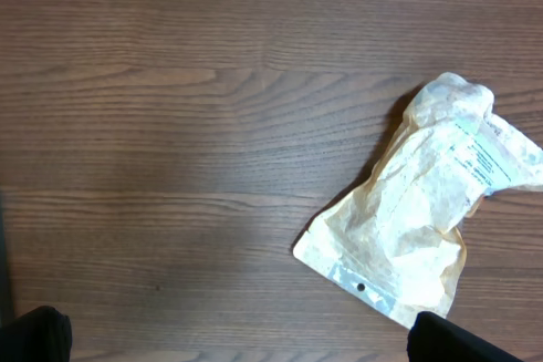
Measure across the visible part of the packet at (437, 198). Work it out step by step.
Actual span ≈ 21.0 cm
Edges: (349, 293), (508, 123)
Span in pixels = √((508 − 349)² + (293 − 123)²) = 233 px
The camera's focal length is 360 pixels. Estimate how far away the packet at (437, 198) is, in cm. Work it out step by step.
Distance from the camera = focal length × actual span ÷ span in pixels = 360 × 21.0 ÷ 233 = 32.4 cm
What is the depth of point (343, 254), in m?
0.352
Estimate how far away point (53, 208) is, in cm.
35.7
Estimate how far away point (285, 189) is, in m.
0.363
